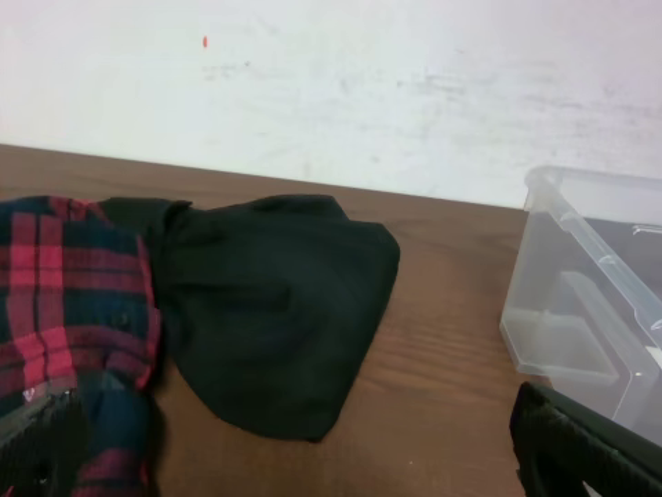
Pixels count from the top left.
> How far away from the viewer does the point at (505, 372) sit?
The camera is 0.357m from the point at (505, 372).
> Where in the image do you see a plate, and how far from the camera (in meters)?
This image doesn't seem to have a plate in it.
